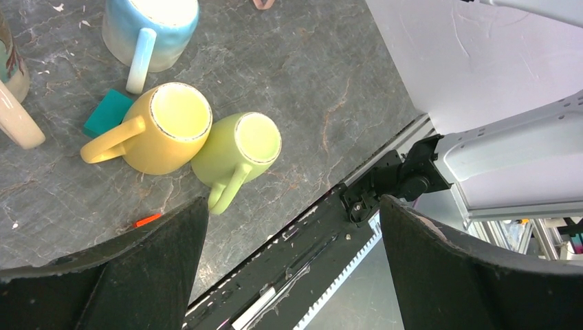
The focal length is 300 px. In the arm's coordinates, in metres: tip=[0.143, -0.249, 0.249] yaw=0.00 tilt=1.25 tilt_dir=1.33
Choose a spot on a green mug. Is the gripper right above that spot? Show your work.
Green mug: at (237, 154)
Going straight down, the gripper lands at: (166, 231)
Offset right in the image ≈ 0.035 m
Offset up in the image ≈ 0.072 m
Image right, in the arm's axes = (cos(yaw), sin(yaw)) = (cos(0.00), sin(0.00)) = (1.000, 0.000)
Image up, in the arm's axes = (-sin(yaw), cos(yaw)) = (0.000, 1.000)
Move = offset right * image right + offset up * image up = 0.035 * (1.000, 0.000) + 0.072 * (0.000, 1.000) = (0.035, 0.072) m
New position = tip + move = (0.143, -0.249) + (0.035, 0.072) = (0.178, -0.177) m
Distance to move = sqrt(0.035^2 + 0.072^2) = 0.080 m
Lined up (within 0.02 m)? 0.080 >= 0.02, so no
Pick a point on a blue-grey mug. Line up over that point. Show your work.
Blue-grey mug: at (148, 27)
Going straight down, the gripper lands at: (166, 231)
Offset right in the image ≈ -0.060 m
Offset up in the image ≈ 0.185 m
Image right, in the arm's axes = (cos(yaw), sin(yaw)) = (cos(0.00), sin(0.00)) = (1.000, 0.000)
Image up, in the arm's axes = (-sin(yaw), cos(yaw)) = (0.000, 1.000)
Move = offset right * image right + offset up * image up = -0.060 * (1.000, 0.000) + 0.185 * (0.000, 1.000) = (-0.060, 0.185) m
New position = tip + move = (0.143, -0.249) + (-0.060, 0.185) = (0.083, -0.064) m
Distance to move = sqrt((-0.060)^2 + 0.185^2) = 0.194 m
Lined up to begin with (within 0.02 m)? 0.194 >= 0.02, so no
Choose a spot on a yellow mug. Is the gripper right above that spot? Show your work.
Yellow mug: at (159, 137)
Going straight down, the gripper lands at: (166, 231)
Offset right in the image ≈ -0.039 m
Offset up in the image ≈ 0.073 m
Image right, in the arm's axes = (cos(yaw), sin(yaw)) = (cos(0.00), sin(0.00)) = (1.000, 0.000)
Image up, in the arm's axes = (-sin(yaw), cos(yaw)) = (0.000, 1.000)
Move = offset right * image right + offset up * image up = -0.039 * (1.000, 0.000) + 0.073 * (0.000, 1.000) = (-0.039, 0.073) m
New position = tip + move = (0.143, -0.249) + (-0.039, 0.073) = (0.104, -0.176) m
Distance to move = sqrt((-0.039)^2 + 0.073^2) = 0.083 m
Lined up (within 0.02 m)? 0.083 >= 0.02, so no
